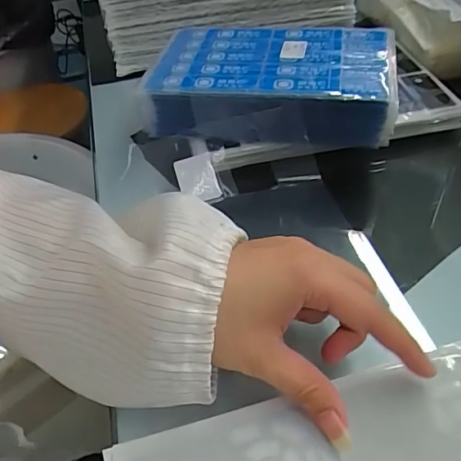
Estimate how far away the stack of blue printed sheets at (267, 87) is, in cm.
39.3
